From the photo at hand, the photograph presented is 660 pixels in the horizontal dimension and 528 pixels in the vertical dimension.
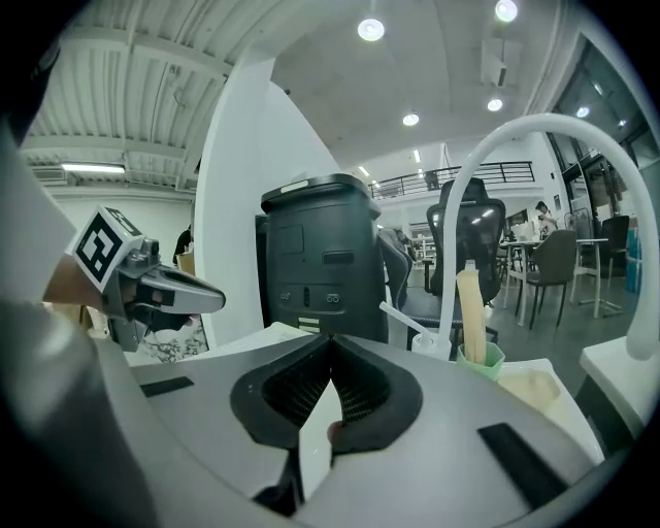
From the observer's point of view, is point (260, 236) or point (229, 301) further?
point (260, 236)

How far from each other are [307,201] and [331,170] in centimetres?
296.8

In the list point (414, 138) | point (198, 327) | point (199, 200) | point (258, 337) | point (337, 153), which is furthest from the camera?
point (337, 153)

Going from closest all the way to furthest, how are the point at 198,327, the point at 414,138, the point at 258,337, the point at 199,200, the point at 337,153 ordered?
the point at 258,337, the point at 199,200, the point at 198,327, the point at 414,138, the point at 337,153

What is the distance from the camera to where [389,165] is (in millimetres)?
5472

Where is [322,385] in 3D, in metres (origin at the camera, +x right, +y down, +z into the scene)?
(-0.007, 0.089, 0.092)

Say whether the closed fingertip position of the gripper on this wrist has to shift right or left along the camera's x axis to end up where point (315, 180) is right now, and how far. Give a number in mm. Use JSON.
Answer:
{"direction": "left", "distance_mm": 58}

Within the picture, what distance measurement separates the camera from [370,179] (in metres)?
6.366

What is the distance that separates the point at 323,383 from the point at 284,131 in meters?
2.897

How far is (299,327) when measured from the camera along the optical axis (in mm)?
673

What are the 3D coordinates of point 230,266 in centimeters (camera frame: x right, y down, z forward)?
(-43.3, 3.5, 59.8)

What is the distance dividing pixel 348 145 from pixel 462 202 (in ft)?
20.142

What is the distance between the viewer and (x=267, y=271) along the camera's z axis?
2.503ft

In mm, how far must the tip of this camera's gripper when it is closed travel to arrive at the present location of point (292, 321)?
653

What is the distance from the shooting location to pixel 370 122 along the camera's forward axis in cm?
425.2

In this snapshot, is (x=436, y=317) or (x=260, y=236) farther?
(x=260, y=236)

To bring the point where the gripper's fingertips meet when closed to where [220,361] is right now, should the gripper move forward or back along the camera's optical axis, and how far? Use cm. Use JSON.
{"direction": "back", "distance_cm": 4.8}

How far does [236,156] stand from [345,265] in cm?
73.2

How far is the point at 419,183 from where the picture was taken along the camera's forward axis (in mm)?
5047

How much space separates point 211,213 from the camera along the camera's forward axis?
21.01 inches

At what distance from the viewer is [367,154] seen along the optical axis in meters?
5.558

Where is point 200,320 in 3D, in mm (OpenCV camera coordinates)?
(-736, 348, 689)

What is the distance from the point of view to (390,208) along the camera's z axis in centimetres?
547.4

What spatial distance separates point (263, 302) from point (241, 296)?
0.534ft

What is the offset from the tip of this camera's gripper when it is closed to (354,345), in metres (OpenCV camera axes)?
(0.021, 0.001, -0.018)

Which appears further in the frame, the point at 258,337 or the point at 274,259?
the point at 274,259

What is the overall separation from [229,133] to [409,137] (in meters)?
6.464
